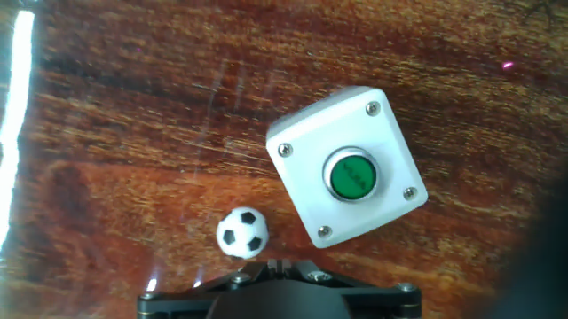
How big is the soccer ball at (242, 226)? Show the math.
True size ≈ 3.6 cm
Edge pixels: (242, 207), (242, 258)
Apparent size = 258 − 207 = 51 px
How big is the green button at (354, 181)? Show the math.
True size ≈ 2.3 cm
Edge pixels: (354, 155), (354, 199)
Apparent size = 199 − 155 = 44 px
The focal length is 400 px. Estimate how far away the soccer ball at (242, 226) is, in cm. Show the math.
Depth = focal length × true size / apparent size = 400 × 3.6 / 51 = 28.2 cm
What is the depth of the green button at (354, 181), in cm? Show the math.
Depth = focal length × true size / apparent size = 400 × 2.3 / 44 = 20.9 cm
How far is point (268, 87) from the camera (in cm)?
28.2
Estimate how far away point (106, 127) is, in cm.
28.3
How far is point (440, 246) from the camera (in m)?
0.308
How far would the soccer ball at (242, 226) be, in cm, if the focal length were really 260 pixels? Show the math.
Depth = focal length × true size / apparent size = 260 × 3.6 / 51 = 18.4 cm
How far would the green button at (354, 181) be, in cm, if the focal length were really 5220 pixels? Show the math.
Depth = focal length × true size / apparent size = 5220 × 2.3 / 44 = 272.9 cm
